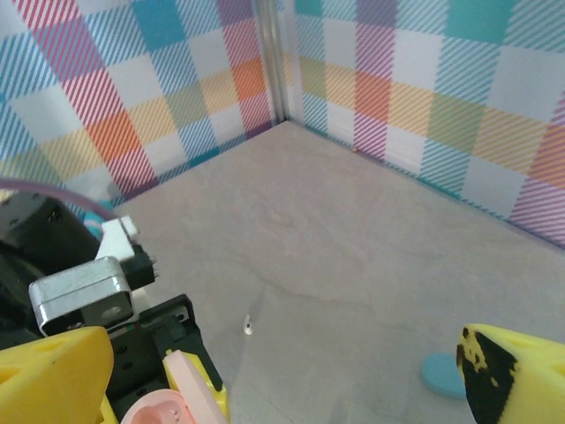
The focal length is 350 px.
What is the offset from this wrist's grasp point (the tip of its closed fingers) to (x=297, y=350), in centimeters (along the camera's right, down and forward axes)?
(2.3, 14.4, 36.1)

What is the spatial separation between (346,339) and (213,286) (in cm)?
22.0

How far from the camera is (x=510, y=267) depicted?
0.500 meters

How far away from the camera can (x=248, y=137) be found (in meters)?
0.949

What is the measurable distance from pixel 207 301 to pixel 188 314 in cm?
29.4

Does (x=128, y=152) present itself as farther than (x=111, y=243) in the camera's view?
Yes

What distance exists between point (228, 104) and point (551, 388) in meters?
0.872

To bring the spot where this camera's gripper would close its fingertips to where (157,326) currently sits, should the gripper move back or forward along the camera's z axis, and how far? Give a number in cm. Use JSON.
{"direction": "forward", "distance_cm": 12.9}

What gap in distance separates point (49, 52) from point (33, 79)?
0.055m

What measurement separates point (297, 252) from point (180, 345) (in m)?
0.376

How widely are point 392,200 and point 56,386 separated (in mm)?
624

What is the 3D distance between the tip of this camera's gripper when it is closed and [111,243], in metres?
0.143

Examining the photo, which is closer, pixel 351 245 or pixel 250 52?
pixel 351 245

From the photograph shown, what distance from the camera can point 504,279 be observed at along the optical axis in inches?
19.17

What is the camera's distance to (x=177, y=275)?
57.7cm

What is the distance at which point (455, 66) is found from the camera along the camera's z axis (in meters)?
0.528

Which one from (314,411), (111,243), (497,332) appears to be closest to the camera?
(497,332)

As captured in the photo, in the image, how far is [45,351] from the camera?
3.00 inches

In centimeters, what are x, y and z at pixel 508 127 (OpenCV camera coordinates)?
(34.1, -12.7, 51.0)

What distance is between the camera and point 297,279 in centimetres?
53.7

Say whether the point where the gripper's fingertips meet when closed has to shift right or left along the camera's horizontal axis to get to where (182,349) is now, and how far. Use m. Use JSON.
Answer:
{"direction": "left", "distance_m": 0.061}

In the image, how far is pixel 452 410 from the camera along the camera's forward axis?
37.8 centimetres

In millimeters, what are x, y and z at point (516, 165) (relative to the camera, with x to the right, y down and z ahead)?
(364, -73, 527)

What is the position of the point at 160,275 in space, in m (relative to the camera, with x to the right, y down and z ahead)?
(-0.199, 0.104, 0.582)

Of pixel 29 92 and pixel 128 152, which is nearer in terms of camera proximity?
pixel 29 92

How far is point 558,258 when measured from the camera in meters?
0.500

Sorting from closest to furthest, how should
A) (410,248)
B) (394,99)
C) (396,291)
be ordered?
(396,291), (410,248), (394,99)
